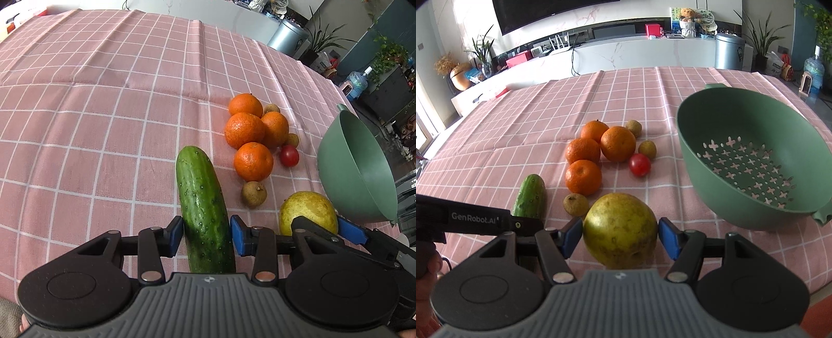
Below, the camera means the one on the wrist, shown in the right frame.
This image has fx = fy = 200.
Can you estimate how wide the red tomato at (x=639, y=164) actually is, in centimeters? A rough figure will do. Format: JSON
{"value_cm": 3}
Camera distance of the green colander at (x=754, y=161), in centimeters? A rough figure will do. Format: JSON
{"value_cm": 23}
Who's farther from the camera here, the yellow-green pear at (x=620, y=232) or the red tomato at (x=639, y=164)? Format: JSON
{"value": "red tomato"}
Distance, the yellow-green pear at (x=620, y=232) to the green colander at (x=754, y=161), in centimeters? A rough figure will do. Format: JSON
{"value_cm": 23}
